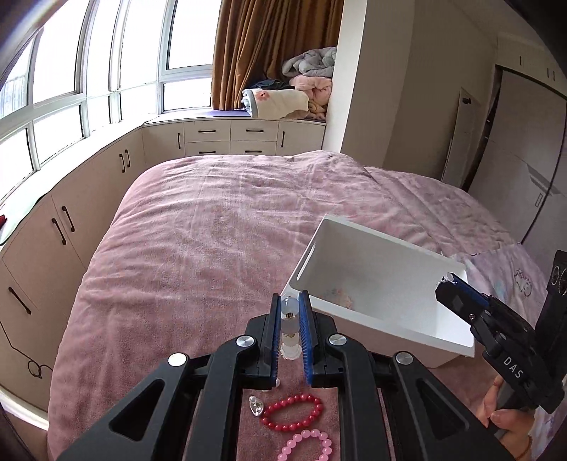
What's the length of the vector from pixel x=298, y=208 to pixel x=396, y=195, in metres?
0.405
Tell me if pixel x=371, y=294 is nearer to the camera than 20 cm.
no
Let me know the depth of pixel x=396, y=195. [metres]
0.699
